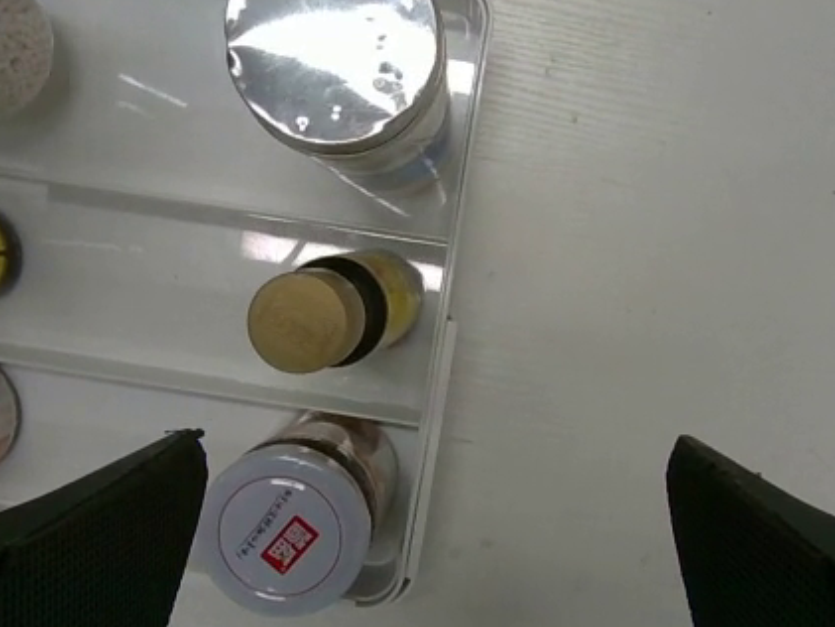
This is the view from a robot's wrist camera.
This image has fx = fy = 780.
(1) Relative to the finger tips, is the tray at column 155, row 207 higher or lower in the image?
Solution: Higher
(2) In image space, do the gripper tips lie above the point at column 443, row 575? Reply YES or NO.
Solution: YES
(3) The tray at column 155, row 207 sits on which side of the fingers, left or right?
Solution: Left
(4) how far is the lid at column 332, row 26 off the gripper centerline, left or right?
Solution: 2.9 cm to the left
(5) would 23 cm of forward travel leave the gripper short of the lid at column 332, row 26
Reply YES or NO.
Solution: NO
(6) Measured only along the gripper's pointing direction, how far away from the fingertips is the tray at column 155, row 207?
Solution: 19.9 cm
